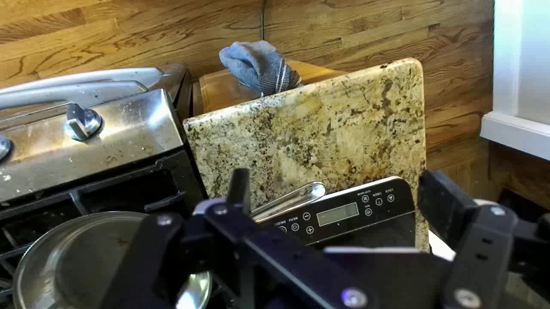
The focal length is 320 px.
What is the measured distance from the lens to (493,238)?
0.306 ft

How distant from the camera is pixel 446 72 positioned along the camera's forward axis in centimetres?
168.9

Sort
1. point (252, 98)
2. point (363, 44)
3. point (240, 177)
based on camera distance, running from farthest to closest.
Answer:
1. point (363, 44)
2. point (252, 98)
3. point (240, 177)

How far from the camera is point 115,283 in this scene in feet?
0.27

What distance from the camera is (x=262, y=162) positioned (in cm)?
54.6

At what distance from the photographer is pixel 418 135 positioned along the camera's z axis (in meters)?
0.61

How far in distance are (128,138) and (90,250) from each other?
0.616 ft

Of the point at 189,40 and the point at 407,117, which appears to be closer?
the point at 407,117

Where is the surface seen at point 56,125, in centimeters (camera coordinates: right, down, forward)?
(-33.1, -4.4, 47.4)

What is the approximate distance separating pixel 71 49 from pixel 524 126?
84.62 inches

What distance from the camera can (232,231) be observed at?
10.3cm

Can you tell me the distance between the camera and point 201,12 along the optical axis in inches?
50.78

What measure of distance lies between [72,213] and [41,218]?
4.1 centimetres

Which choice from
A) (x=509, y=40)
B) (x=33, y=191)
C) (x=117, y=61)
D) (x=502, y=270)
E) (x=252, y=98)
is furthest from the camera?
(x=509, y=40)

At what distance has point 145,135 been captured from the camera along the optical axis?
1.545ft

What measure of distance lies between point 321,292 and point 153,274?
4.5 centimetres

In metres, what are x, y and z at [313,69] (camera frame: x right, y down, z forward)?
(0.094, -0.222, 0.816)

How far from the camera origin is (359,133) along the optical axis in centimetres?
57.5

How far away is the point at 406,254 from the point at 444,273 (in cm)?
1.5

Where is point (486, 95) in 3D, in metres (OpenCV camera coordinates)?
(1.207, -0.345, 1.816)

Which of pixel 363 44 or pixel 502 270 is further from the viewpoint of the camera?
pixel 363 44

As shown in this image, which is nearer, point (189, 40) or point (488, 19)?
point (189, 40)

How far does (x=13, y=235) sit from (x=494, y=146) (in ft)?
7.40
